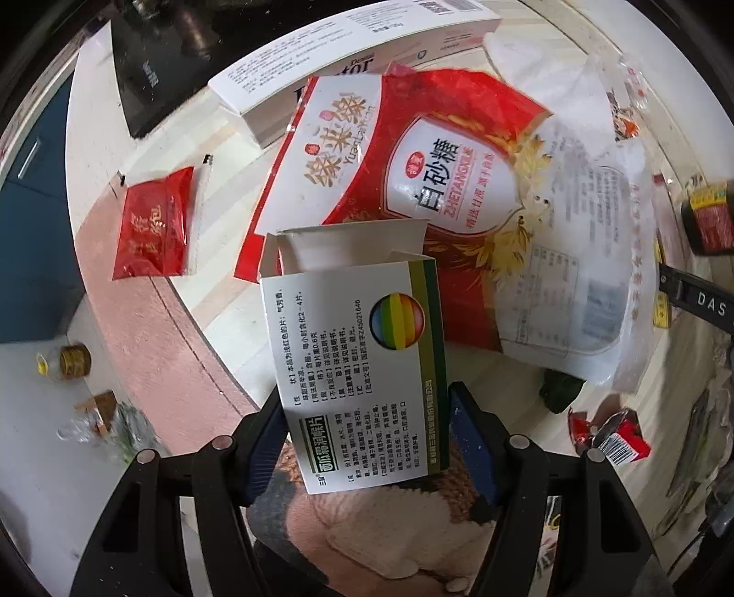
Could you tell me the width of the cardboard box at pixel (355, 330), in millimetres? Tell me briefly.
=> roughly 59 millimetres
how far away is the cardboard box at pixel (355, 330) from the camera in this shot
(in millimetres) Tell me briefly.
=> About 92 millimetres from the camera.
